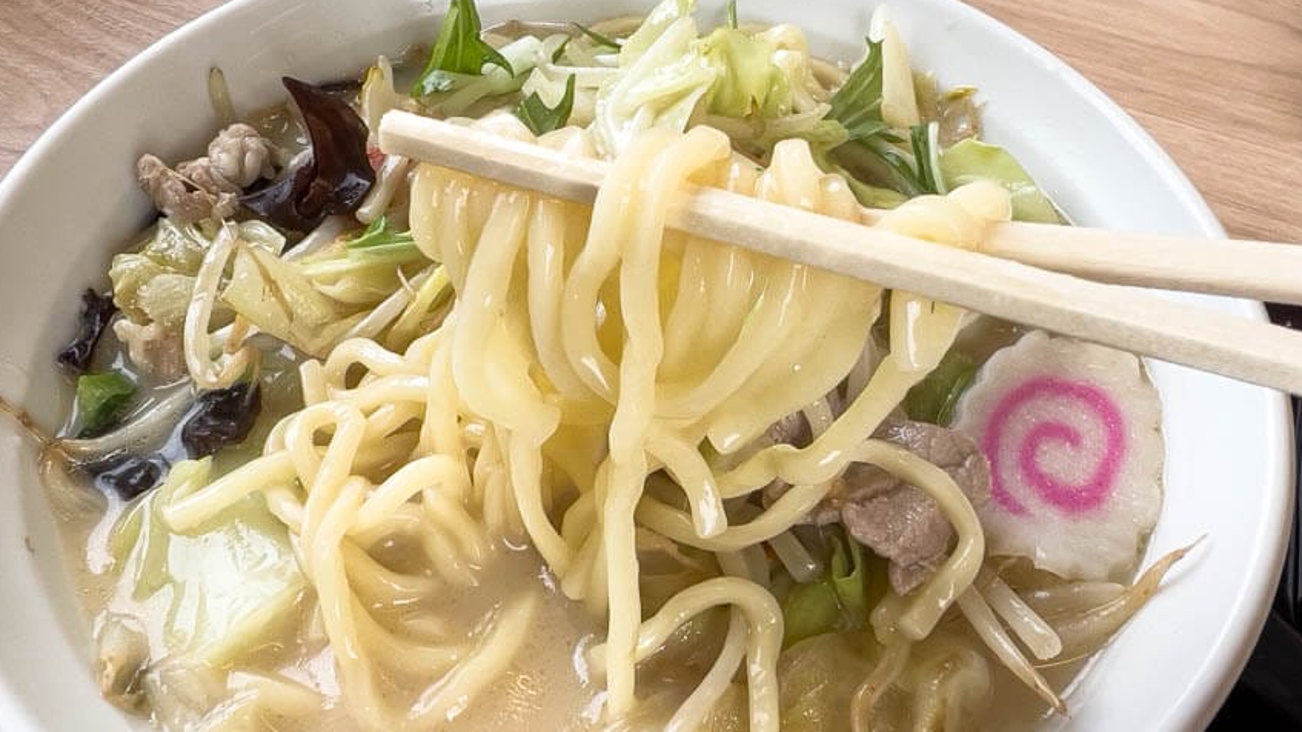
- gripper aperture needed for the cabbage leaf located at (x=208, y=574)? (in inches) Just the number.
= 1.2
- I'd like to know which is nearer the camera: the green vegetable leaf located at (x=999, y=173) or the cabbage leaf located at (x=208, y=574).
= cabbage leaf
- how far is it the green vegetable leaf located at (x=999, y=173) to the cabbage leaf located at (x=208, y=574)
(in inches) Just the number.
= 6.1
